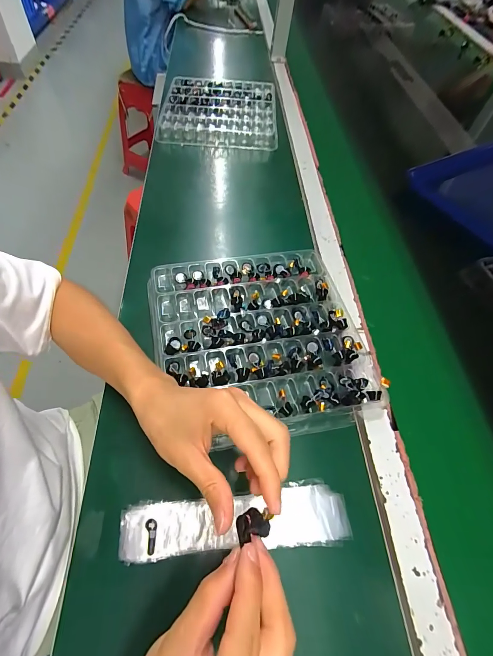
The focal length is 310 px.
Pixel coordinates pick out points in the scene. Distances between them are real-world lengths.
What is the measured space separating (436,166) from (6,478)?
34.93 inches

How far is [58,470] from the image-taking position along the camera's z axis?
40.2 cm

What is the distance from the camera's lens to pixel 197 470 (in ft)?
0.733

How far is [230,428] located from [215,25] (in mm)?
1396

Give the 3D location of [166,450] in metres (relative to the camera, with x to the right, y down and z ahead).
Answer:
(-0.065, 0.099, 0.237)

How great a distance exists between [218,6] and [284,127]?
1.185 meters

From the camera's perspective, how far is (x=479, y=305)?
52.2 centimetres

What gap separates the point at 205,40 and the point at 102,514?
1455 mm

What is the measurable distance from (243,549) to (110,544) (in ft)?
0.573

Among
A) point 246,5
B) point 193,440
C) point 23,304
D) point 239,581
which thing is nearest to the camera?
point 239,581

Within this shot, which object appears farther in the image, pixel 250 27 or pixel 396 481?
pixel 250 27

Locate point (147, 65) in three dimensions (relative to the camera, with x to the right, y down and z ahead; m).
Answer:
(-0.429, -1.099, 1.330)

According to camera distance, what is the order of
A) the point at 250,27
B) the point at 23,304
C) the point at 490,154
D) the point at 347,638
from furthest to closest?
the point at 250,27 → the point at 490,154 → the point at 23,304 → the point at 347,638

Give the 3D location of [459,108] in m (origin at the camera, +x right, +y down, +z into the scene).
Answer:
(0.879, -0.916, 1.462)

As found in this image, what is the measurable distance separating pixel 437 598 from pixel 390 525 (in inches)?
2.44

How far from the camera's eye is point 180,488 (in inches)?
12.33

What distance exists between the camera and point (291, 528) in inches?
11.60

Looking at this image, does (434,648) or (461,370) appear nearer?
(434,648)

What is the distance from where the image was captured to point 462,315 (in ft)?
1.778

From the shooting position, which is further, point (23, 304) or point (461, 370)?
point (461, 370)

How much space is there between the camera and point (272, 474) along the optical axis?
20.8cm

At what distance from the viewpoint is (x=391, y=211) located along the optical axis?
708 mm

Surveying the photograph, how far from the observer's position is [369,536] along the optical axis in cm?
31.0
